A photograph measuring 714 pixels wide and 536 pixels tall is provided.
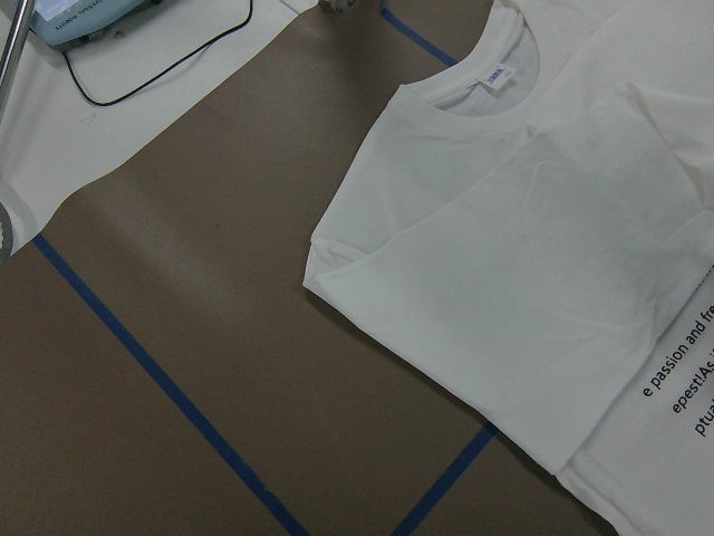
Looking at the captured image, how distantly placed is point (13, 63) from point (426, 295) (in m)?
0.580

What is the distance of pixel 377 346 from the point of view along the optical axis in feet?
1.374

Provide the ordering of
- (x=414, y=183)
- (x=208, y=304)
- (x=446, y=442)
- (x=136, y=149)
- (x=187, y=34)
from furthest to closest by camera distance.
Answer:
(x=187, y=34), (x=136, y=149), (x=414, y=183), (x=208, y=304), (x=446, y=442)

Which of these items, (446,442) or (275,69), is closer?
(446,442)

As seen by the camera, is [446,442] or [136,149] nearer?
[446,442]

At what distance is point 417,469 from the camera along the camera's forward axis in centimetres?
38.5

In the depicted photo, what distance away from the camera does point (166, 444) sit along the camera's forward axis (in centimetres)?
40.0

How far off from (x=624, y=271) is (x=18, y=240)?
2.025ft

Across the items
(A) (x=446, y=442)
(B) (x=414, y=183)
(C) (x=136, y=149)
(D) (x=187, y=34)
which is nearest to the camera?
(A) (x=446, y=442)

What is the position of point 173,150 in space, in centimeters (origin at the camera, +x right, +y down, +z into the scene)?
(-17.5, -11.5, 49.3)

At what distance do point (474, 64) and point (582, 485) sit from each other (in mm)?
386

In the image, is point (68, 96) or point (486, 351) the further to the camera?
point (68, 96)

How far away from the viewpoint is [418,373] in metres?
0.410

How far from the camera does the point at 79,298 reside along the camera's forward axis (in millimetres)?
445

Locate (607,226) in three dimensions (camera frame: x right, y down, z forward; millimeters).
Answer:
(212, -38, 440)

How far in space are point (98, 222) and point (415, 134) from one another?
300 millimetres

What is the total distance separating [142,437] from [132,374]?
51 millimetres

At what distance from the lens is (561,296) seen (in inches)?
16.61

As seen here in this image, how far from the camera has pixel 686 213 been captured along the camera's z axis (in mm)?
440

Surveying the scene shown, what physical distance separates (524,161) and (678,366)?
210 millimetres

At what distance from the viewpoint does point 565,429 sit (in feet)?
1.263

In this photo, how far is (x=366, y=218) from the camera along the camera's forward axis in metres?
0.458

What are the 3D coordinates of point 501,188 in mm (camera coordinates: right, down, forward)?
(128, -74, 462)
